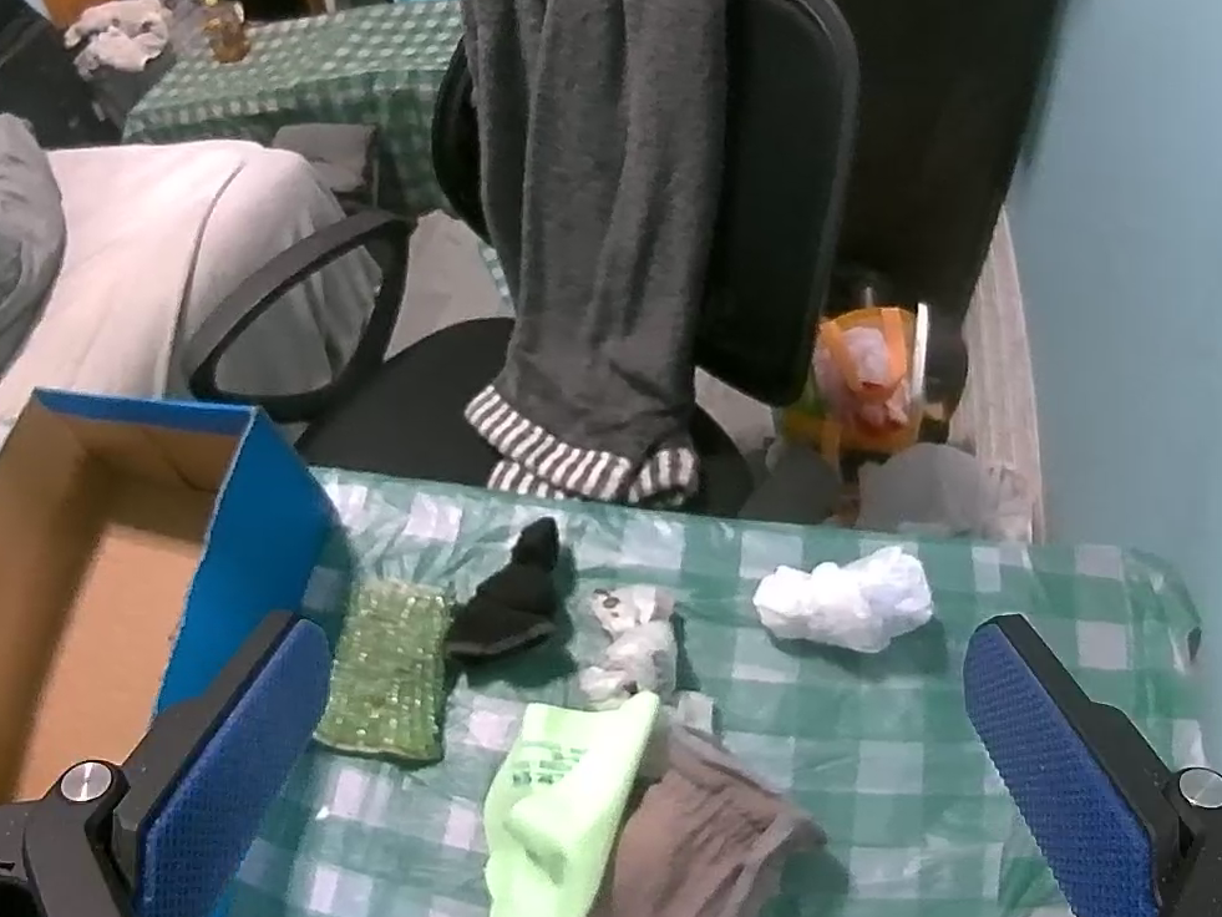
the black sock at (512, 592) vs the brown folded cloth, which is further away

The black sock

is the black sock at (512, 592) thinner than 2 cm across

No

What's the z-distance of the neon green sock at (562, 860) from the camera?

28.6 cm

